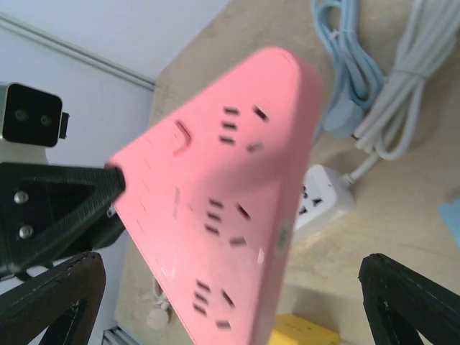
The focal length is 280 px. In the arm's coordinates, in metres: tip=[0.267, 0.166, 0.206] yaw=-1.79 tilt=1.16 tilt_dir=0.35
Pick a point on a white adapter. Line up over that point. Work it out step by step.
White adapter: at (326, 199)
Going straight down, the gripper lands at: (439, 285)
Offset right in the image ≈ -0.063 m
Offset up in the image ≈ 0.076 m
Image right, in the arm's axes = (cos(yaw), sin(yaw)) = (cos(-1.79), sin(-1.79)) = (-0.217, -0.976)
Image up, in the arm's axes = (-sin(yaw), cos(yaw)) = (0.976, -0.217)
Move = offset right · image right + offset up · image up = -0.063 · (-0.217, -0.976) + 0.076 · (0.976, -0.217) = (0.088, 0.045) m
Goal = tip + move = (0.267, 0.166) + (0.088, 0.045) = (0.355, 0.211) m
Distance to move = √(0.088² + 0.045²) = 0.099 m
Lined up before moving (within 0.02 m)? 0.099 ≥ 0.02, so no
